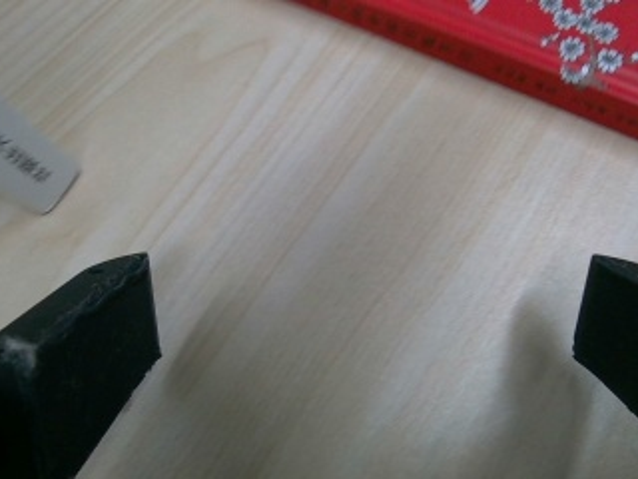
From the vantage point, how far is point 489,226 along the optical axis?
4.36 inches

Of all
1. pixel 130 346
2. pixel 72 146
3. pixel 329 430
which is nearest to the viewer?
pixel 130 346

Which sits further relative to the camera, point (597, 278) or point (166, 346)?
point (166, 346)

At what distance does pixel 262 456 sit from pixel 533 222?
87mm

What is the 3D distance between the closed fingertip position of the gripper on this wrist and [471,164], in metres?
0.040

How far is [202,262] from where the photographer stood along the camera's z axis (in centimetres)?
11.1

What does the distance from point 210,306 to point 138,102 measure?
0.223 ft

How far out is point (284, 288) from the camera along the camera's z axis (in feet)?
0.352

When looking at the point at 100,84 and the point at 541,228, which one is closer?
the point at 541,228

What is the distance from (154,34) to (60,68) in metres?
0.031

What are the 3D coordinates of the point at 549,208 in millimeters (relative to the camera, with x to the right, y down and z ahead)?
(60, -8, 112)

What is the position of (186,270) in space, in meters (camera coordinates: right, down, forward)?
(-0.034, 0.008, 0.110)

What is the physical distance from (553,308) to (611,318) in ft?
0.087

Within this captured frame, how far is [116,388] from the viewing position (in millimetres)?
67

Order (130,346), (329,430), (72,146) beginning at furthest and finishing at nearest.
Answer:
(72,146) > (329,430) > (130,346)

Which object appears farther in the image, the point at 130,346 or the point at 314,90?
the point at 314,90

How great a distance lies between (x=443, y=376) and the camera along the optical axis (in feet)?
0.322

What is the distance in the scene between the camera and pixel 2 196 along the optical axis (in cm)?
12.0

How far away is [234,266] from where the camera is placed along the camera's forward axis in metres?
0.110

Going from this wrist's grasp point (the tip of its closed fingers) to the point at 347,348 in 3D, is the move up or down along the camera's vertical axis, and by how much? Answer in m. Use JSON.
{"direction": "down", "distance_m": 0.019}

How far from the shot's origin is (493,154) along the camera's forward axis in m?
0.118

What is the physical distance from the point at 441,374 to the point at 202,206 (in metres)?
0.074

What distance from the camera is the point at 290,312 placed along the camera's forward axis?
105 millimetres

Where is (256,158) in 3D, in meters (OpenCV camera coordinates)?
(-0.018, -0.023, 0.121)

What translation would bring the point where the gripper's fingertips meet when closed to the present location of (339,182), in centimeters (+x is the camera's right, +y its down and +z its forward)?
(-0.7, -2.2, 0.5)

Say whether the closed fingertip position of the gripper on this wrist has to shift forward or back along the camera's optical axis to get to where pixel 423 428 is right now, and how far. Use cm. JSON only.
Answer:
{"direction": "back", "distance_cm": 1.8}

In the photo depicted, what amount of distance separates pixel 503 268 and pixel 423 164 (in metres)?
0.035
